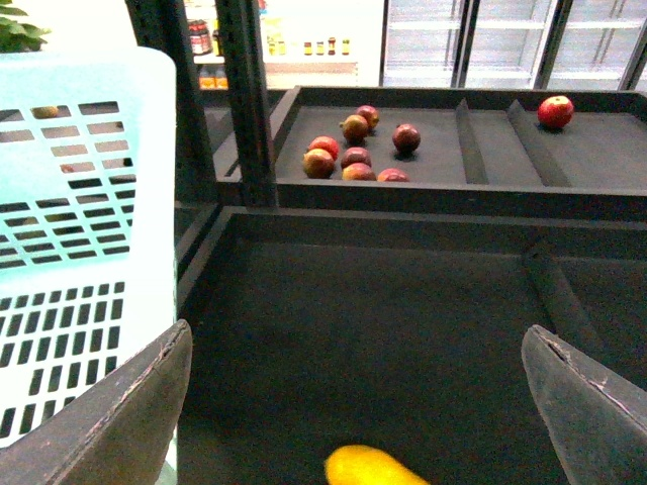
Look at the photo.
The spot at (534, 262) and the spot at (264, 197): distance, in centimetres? 51.2 centimetres
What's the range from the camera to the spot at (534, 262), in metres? 0.730 metres
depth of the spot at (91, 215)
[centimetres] 35.4 centimetres
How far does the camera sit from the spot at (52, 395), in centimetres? 30.4 centimetres
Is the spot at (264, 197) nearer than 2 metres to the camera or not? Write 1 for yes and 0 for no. 1
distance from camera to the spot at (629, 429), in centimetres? 6.8 centimetres
